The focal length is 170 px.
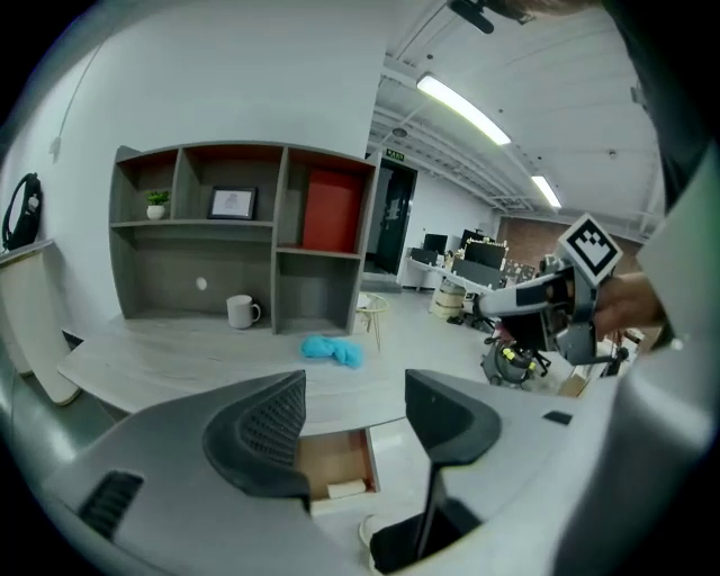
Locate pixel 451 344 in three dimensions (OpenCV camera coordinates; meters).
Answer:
(1.156, 0.734, 1.920)

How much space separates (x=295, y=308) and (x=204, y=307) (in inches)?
14.67

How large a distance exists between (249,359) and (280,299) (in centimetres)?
25.7

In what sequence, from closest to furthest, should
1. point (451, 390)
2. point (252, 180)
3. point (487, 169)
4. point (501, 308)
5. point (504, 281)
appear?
point (451, 390) → point (501, 308) → point (252, 180) → point (504, 281) → point (487, 169)

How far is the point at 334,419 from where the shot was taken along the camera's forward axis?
0.282 meters

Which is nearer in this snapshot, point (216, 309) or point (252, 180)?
point (252, 180)

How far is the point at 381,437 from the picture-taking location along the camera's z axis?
0.822m

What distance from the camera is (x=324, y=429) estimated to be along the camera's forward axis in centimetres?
25.8

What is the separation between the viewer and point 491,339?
5.055 feet

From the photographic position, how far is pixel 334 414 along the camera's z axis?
0.956 ft

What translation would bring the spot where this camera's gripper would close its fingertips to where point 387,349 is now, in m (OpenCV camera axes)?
(0.286, 0.605, 1.594)

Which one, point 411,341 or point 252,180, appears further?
point 411,341

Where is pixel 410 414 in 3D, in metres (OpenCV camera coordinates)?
(0.029, 0.075, 0.083)

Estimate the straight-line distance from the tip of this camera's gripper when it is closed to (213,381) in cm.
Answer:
41.4

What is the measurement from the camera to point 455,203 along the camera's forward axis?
3.570 m

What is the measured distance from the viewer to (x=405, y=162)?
2.988 metres

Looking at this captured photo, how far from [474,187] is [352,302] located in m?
4.490

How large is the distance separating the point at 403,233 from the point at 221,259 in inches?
138.61

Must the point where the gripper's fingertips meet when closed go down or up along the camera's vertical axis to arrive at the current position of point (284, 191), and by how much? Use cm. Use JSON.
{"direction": "up", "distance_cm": 32.7}

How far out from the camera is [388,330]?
6.819 feet

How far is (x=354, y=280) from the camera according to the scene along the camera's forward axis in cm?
55.0

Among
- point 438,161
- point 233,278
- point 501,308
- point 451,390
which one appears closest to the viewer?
point 451,390

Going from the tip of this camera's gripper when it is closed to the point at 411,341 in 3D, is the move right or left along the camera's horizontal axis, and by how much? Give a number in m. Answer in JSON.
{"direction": "right", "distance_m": 0.599}

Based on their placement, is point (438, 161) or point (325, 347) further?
point (438, 161)

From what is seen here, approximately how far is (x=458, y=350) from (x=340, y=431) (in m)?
2.034

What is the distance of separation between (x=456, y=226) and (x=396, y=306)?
2703mm

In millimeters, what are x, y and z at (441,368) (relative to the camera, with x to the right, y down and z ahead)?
(813, 814, 1494)
